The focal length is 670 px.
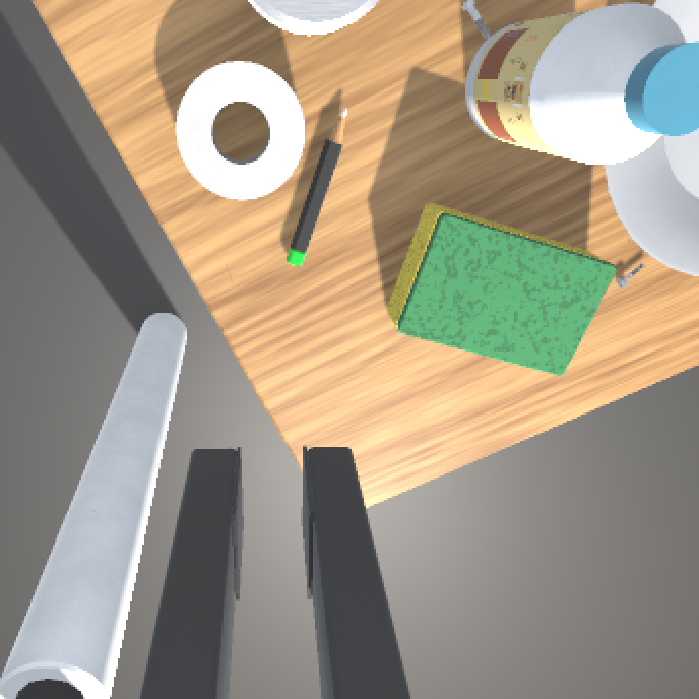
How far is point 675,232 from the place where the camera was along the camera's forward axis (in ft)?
1.43

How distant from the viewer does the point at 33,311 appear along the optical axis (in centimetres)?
124.7

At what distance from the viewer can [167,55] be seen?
0.37m

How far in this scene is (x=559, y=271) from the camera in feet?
1.33

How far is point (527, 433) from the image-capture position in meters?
0.49

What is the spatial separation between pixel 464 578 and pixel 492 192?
4.588 feet

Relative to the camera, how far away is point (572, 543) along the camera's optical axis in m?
1.65

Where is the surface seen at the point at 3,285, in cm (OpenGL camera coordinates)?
(-65.4, 12.1, -122.1)

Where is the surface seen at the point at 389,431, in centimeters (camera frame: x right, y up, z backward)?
(2.7, -5.9, -47.6)

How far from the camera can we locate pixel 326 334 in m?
0.44

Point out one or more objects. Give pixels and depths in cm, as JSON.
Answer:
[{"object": "pencil", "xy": [315, 194], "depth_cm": 39.8}, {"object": "bottle", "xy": [594, 84], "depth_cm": 28.0}, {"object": "bolt", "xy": [476, 17], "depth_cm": 38.3}, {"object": "sponge", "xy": [496, 291], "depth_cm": 40.6}]

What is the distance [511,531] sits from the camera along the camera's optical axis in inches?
63.21

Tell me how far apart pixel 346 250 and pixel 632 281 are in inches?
7.46

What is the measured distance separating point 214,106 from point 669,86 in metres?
0.22
